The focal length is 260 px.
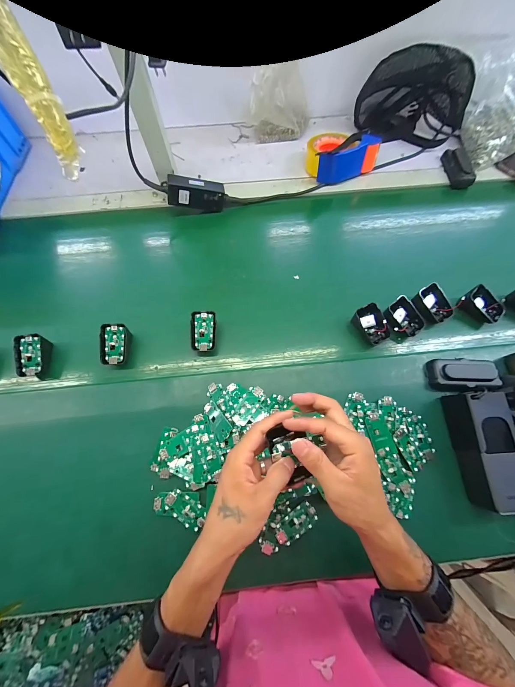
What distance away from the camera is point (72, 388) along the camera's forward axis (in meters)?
0.431

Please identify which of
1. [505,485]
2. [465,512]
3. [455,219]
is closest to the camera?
[505,485]

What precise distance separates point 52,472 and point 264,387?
0.357 m

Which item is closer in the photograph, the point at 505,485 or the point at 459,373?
the point at 505,485

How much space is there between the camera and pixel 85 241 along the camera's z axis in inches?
22.43

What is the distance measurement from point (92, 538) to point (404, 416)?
50.1cm

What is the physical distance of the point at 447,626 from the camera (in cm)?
25.6

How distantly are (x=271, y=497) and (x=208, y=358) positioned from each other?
0.265 m

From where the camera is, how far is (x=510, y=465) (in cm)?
35.1

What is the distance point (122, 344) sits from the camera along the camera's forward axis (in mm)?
447

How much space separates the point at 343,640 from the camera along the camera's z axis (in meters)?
0.254

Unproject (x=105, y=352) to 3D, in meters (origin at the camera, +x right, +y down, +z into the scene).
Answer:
(-0.258, 0.015, 0.442)

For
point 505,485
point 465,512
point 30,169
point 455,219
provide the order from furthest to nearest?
point 30,169
point 455,219
point 465,512
point 505,485

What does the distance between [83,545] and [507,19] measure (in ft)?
5.898

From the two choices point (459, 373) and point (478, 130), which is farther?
point (478, 130)

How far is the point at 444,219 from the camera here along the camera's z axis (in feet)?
1.883

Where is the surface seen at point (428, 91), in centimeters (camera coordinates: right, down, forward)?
(43.3, -63.7, 66.1)

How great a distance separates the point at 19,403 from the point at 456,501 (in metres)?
0.691

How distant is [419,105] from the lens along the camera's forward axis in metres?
0.686

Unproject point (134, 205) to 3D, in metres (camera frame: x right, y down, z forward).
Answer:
(-0.284, -0.318, 0.600)

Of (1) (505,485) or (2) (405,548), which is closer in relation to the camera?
(2) (405,548)

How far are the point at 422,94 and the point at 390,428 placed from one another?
840mm

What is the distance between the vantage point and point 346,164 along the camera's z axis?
1.923 ft
